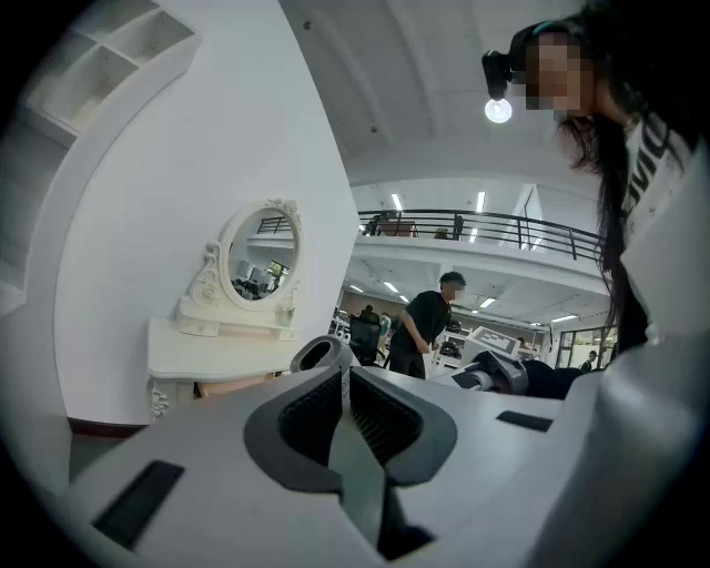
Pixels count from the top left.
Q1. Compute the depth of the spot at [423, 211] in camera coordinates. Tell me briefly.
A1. About 347 cm.

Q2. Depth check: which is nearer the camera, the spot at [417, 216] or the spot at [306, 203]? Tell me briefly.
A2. The closer one is the spot at [306, 203].

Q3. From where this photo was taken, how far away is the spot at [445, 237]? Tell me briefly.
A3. About 324 cm.

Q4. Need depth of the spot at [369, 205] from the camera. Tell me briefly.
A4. Roughly 553 cm.

